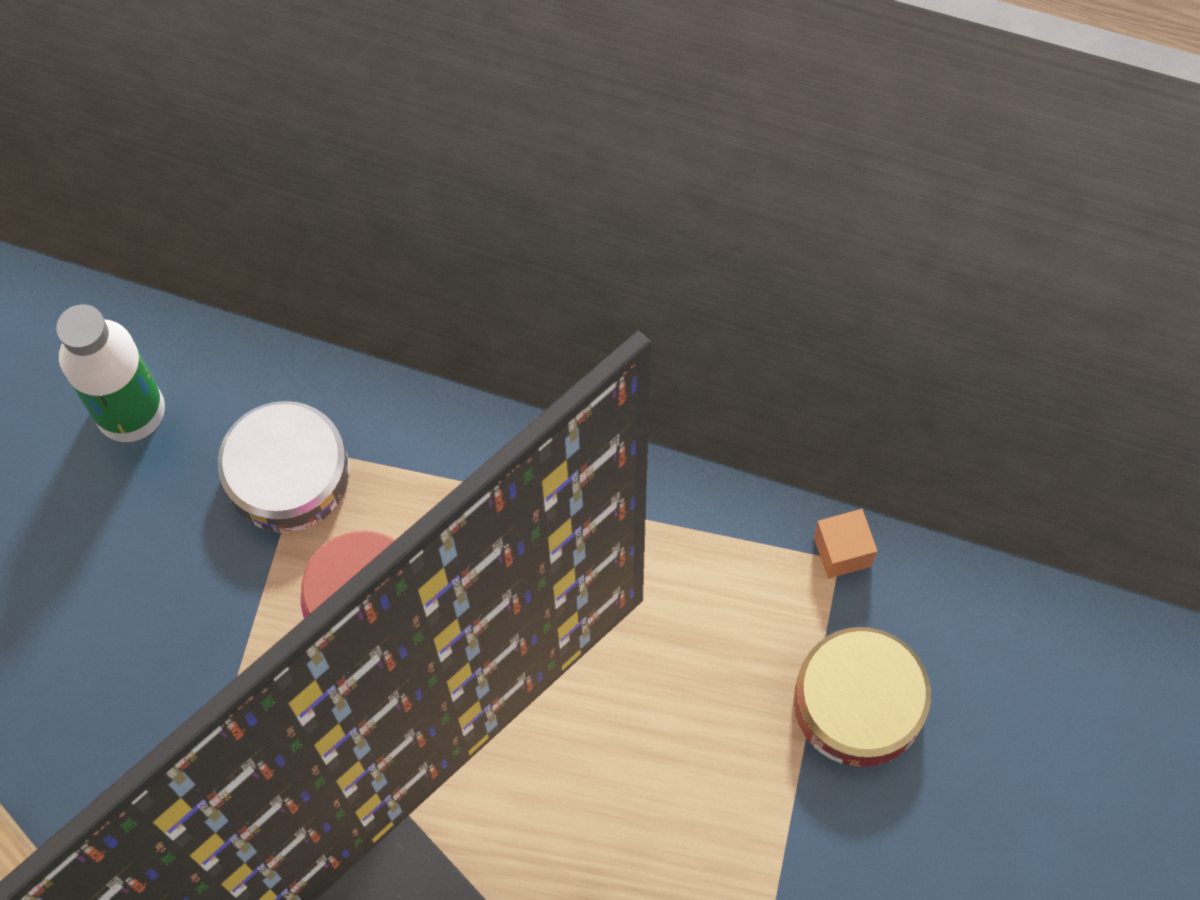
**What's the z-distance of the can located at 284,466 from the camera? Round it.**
1.3m

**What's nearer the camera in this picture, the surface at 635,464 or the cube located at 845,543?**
The surface at 635,464

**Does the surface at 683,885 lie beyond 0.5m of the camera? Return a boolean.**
True

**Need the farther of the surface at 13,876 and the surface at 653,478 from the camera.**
The surface at 653,478

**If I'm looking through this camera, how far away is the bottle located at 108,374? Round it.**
1.2m

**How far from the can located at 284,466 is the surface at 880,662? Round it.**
0.4m

